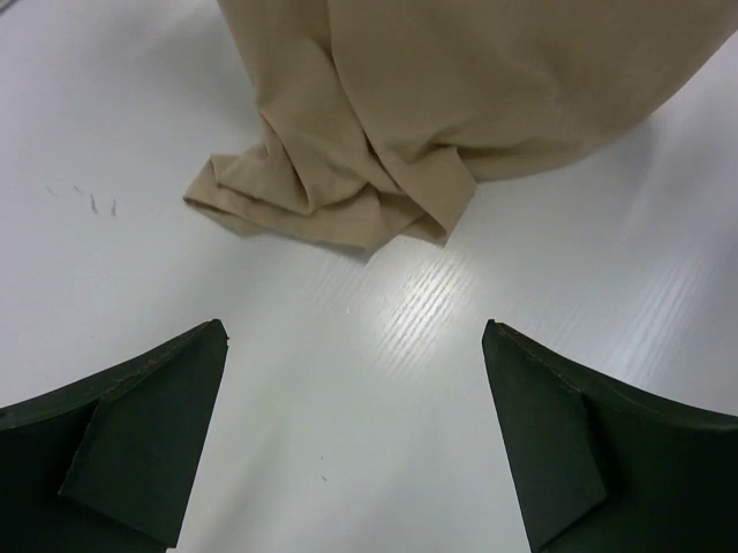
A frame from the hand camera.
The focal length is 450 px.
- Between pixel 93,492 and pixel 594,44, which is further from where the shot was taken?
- pixel 594,44
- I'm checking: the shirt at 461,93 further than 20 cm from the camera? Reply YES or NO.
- YES
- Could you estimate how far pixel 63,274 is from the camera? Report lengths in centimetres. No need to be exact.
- ~34 cm
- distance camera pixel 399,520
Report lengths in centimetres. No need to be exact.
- ~29 cm
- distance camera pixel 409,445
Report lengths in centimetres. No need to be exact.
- ~30 cm
